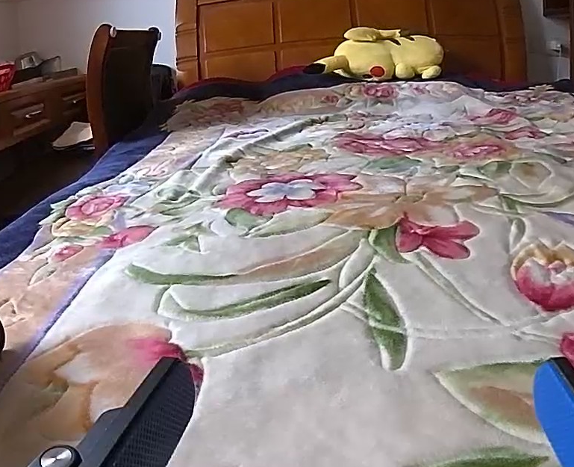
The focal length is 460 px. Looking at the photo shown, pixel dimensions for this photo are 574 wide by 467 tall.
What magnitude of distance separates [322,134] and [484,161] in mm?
408

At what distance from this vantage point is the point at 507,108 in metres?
1.175

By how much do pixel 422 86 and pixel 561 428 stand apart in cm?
149.8

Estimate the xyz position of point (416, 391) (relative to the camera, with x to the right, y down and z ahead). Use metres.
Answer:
(0.076, 0.097, 0.261)

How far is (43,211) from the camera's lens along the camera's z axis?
0.714 metres

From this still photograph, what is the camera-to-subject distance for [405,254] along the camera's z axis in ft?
1.424

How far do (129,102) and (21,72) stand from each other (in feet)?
2.924

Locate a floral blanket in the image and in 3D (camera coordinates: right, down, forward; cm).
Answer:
(375, 278), at (7.6, 3.9, 39.6)

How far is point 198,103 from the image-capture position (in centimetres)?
147.2

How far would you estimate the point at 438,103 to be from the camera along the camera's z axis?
1.309 metres

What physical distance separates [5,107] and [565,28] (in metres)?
2.205

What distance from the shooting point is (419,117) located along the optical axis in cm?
119.3

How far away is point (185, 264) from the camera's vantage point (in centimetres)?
46.4

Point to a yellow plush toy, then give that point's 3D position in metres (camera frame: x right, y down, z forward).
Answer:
(386, 54), at (0.328, -0.625, 1.490)

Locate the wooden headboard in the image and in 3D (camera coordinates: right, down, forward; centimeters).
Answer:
(348, 20), at (21.8, -83.2, 165.8)

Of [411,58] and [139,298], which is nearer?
[139,298]

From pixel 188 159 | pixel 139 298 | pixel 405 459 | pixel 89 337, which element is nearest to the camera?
pixel 405 459

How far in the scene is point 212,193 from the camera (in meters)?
0.681

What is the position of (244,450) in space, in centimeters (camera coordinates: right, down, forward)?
(-2.7, 11.9, 23.6)

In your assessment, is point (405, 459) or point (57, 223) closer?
point (405, 459)
